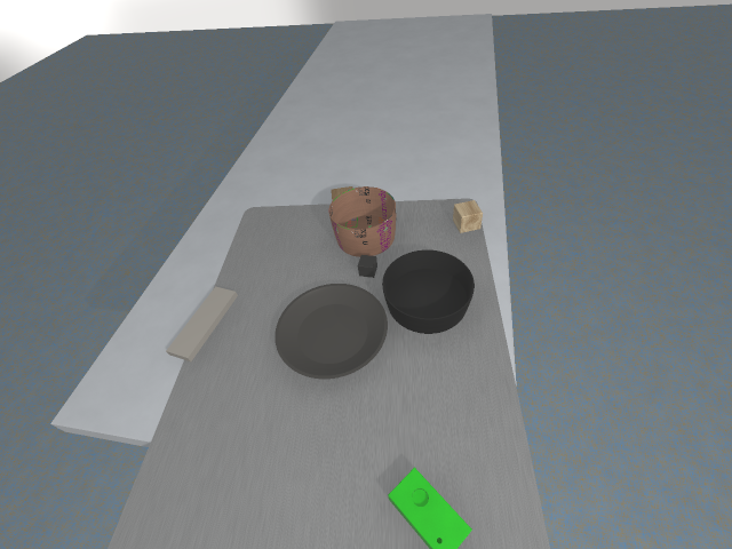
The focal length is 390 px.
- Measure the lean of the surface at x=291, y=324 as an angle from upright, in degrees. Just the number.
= 62
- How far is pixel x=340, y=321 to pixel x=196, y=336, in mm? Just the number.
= 189
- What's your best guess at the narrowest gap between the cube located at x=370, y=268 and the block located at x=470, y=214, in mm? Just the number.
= 141
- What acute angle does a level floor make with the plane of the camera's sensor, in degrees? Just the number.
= 42
